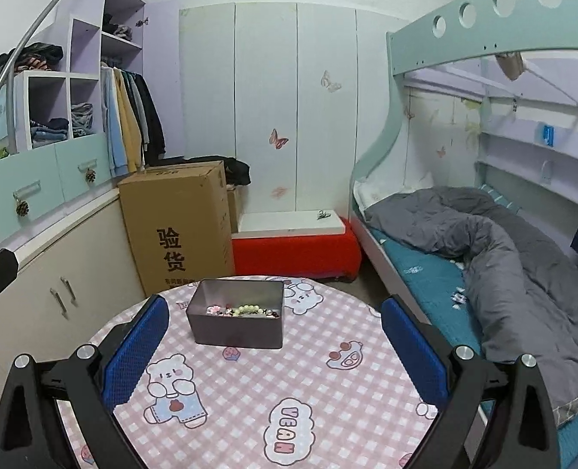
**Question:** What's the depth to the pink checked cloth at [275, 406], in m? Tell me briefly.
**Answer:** Measured from the camera, the pink checked cloth at [275, 406] is 0.3 m away.

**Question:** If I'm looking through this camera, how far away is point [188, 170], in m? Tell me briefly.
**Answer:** The range from the camera to point [188, 170] is 1.1 m.

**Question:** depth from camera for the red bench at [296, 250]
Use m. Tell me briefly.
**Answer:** The estimated depth of the red bench at [296, 250] from the camera is 1.5 m.

